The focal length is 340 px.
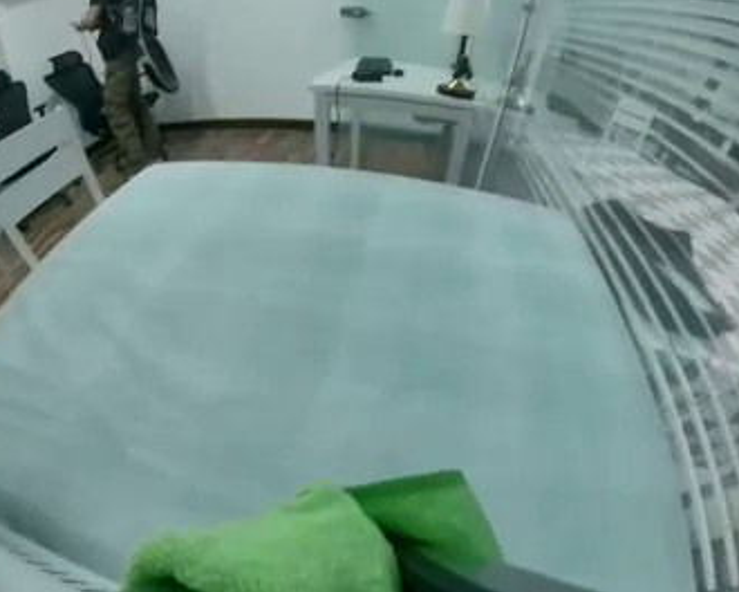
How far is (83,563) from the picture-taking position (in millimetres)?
113

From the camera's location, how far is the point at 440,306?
27.5cm

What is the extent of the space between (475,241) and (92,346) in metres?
0.363

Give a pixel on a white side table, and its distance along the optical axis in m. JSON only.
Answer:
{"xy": [399, 88], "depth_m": 1.161}

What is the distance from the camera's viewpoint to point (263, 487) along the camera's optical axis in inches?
6.26

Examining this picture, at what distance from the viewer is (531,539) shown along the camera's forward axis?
0.472 feet

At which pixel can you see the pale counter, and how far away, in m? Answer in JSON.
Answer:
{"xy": [298, 317], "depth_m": 0.255}

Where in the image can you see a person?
(115,10)

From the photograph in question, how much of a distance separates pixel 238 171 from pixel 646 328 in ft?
1.660

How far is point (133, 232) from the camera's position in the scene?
13.29 inches

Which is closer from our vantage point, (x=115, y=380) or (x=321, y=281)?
(x=115, y=380)

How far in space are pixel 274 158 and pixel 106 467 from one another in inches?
112.44

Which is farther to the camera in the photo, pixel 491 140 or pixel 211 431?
pixel 491 140

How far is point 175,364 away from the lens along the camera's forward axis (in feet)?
0.705

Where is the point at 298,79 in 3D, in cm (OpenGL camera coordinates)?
(-59.4, 188.4, -279.8)

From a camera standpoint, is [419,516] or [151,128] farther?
[151,128]

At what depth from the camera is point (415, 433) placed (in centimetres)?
19.0

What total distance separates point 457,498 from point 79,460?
223mm

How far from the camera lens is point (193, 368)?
21.4 cm

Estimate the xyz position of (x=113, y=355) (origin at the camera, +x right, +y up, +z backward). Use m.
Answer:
(-0.192, -0.036, -0.217)
